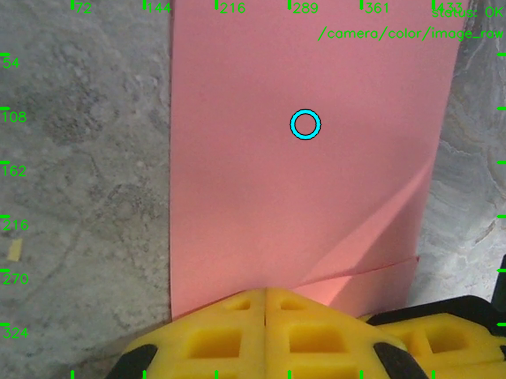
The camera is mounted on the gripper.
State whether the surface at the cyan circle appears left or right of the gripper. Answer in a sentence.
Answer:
Horizontally, the surface at the cyan circle is offset from the gripper to the right.
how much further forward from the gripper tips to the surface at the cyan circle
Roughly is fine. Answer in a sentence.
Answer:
The approach depth from the fingertips to the surface at the cyan circle is about 2 cm.
